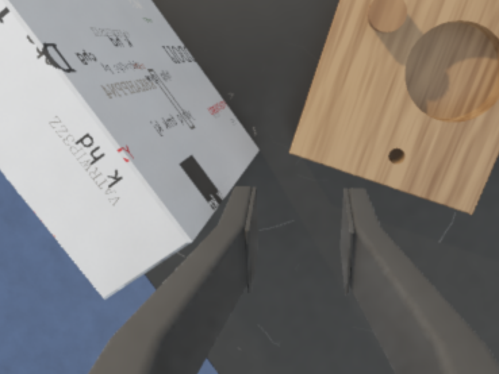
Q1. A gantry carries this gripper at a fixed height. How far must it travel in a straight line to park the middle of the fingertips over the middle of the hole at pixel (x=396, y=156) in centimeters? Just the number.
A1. 4

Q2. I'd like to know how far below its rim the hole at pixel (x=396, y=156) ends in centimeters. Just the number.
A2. 1

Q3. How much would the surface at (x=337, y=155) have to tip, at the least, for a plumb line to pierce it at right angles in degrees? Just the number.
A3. 0

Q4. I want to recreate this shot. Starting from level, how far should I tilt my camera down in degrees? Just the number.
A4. 70

